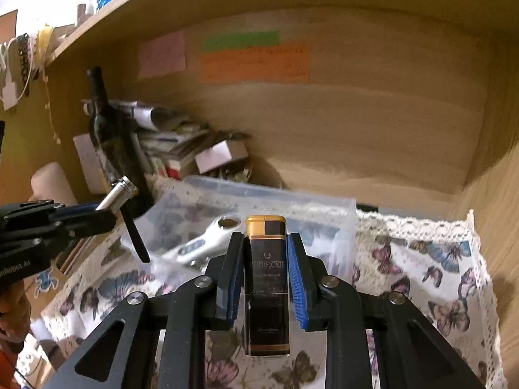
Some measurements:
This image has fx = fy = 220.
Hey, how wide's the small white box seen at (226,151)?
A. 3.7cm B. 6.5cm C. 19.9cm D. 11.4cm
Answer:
A. 3.7cm
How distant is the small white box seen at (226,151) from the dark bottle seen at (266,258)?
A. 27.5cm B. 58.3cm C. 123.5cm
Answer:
A. 27.5cm
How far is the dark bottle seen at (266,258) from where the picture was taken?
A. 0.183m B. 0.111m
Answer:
B. 0.111m
